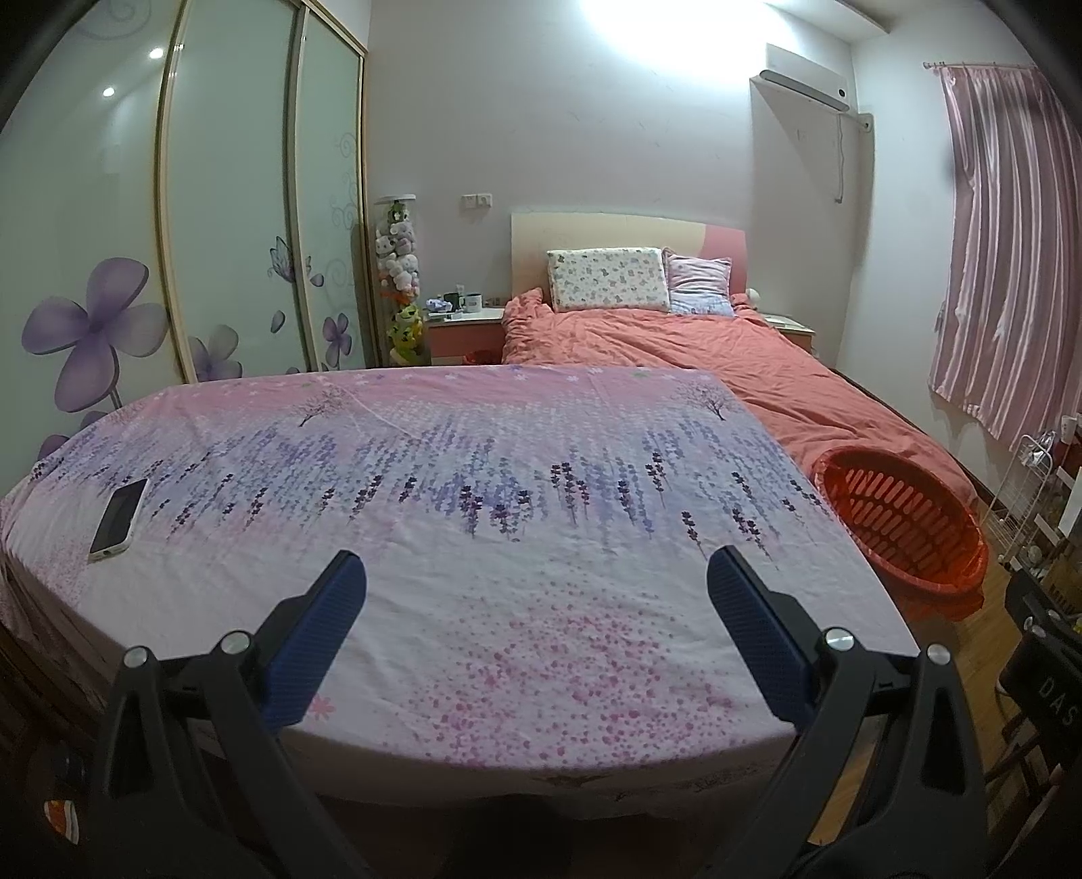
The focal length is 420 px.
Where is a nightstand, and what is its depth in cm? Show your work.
Position in the image: (464, 334)
Endpoints: (463, 312), (470, 353)
Apparent size = sqrt((470 - 463)^2 + (353 - 312)^2) = 42 px
True size ≈ 22.0 cm
Depth = focal length * true size / apparent size = 420 * 22.0 / 42 = 220.0 cm
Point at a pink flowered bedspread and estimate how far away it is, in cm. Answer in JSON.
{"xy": [535, 523], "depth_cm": 33.7}
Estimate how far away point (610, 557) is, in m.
0.303
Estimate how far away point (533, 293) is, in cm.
210.0
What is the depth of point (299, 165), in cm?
121.4
